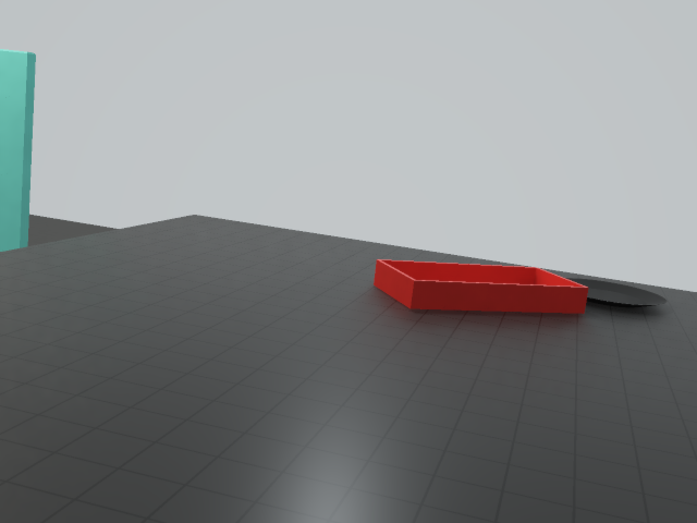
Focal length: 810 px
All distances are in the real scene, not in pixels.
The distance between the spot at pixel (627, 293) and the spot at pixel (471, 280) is 27 cm.
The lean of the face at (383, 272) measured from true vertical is 0°.
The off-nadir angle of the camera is 80°.
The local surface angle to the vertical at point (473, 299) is 0°.
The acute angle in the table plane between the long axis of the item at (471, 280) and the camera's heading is 70°.
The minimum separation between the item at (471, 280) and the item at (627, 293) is 2 cm.
